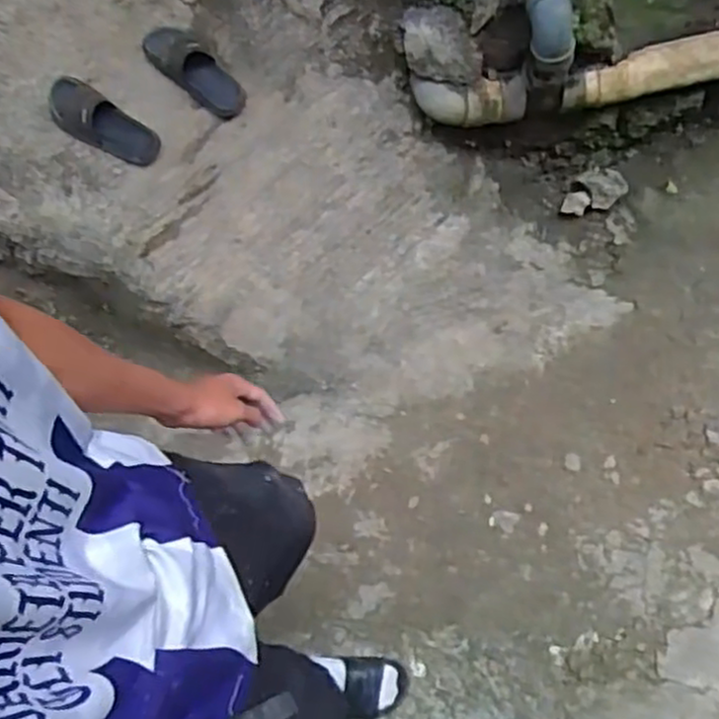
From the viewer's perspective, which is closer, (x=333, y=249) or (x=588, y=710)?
(x=588, y=710)

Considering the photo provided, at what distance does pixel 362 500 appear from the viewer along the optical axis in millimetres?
1606

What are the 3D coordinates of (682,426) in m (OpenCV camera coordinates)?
(0.735, 0.152, 1.671)

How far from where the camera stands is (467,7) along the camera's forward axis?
1.663m

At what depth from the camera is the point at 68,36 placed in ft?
5.231

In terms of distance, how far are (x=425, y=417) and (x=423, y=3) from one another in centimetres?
94.1

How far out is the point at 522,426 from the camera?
5.502ft

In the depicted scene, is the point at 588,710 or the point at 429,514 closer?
the point at 588,710

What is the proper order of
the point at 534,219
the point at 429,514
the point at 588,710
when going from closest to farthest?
the point at 588,710 < the point at 429,514 < the point at 534,219

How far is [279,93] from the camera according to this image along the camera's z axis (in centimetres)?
166.5

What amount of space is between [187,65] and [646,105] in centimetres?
108.8

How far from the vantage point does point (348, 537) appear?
1574mm

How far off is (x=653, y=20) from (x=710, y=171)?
0.423 metres

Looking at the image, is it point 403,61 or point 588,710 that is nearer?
point 588,710

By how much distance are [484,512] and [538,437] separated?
0.715 feet

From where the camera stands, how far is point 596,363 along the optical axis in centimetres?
173.2

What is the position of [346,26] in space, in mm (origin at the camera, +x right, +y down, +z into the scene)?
(-30, -758, 1673)

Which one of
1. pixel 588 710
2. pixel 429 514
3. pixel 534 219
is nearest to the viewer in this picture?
pixel 588 710

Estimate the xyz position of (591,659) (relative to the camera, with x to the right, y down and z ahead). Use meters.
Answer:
(0.464, 0.601, 1.473)

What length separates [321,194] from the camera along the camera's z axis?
1706 mm

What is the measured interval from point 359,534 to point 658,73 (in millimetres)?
1264

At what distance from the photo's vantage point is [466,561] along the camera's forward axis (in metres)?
1.563

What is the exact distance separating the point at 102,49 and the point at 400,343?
36.29 inches
